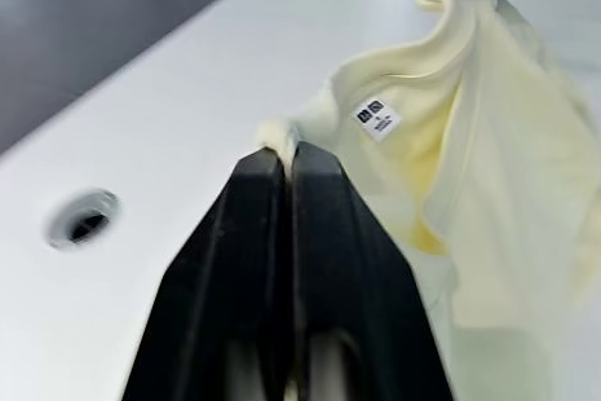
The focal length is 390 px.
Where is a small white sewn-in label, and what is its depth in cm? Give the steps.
Pixel: (374, 114)
Opposite edges: (362, 102), (390, 131)
Span in pixels = sqrt((390 - 362)^2 + (131 - 102)^2) = 40 px
Physical span: about 1.6 cm
Depth = focal length * physical span / span in pixels = 390 * 1.6 / 40 = 15.6 cm
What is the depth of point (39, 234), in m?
0.351
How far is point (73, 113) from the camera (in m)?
0.494
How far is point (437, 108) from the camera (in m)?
0.163
